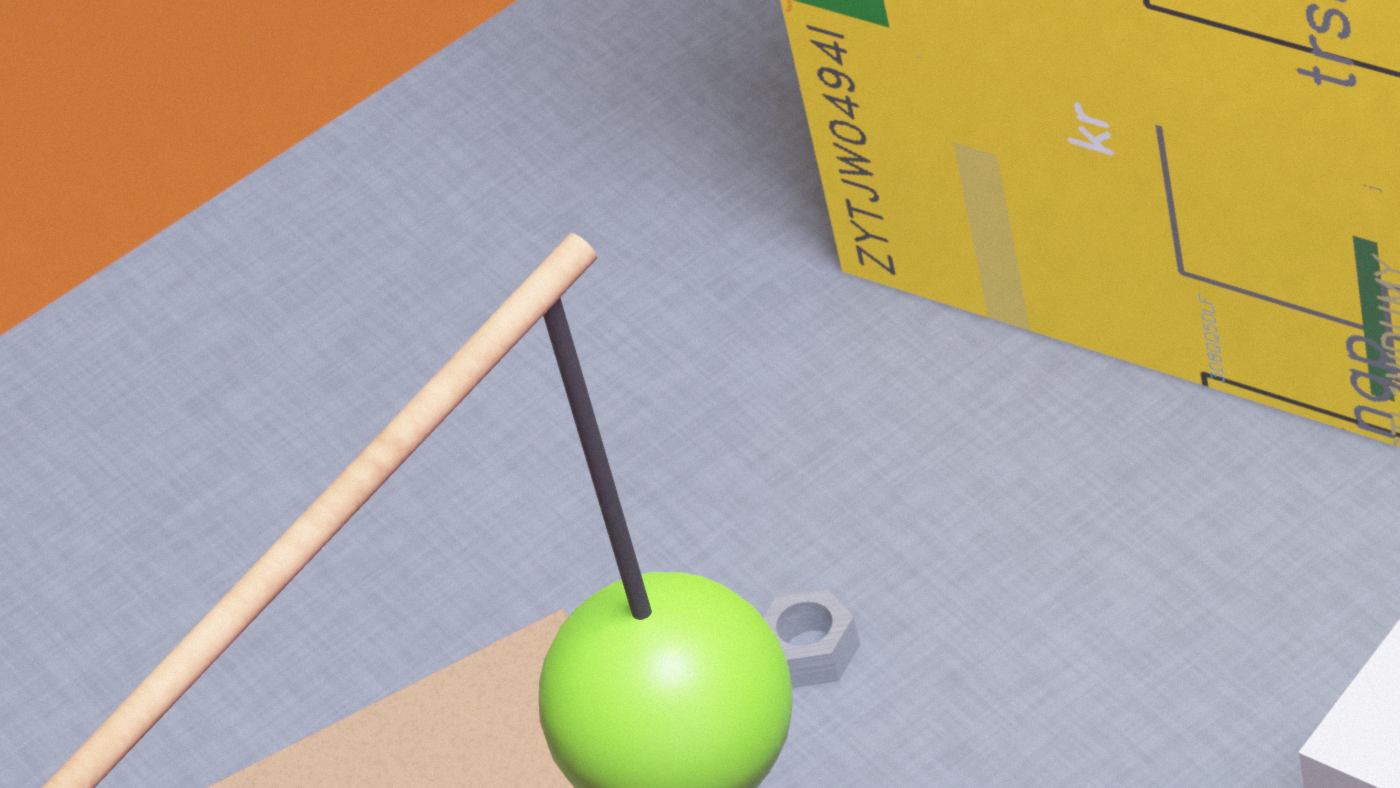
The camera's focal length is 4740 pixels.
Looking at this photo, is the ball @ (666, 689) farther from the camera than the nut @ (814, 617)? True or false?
false

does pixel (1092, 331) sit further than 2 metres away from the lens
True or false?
false

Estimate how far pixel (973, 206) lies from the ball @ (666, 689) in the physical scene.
roughly 0.385 metres

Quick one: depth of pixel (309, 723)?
roughly 1.073 metres

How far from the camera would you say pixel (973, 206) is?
roughly 1.091 metres

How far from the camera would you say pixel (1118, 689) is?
roughly 1.037 metres

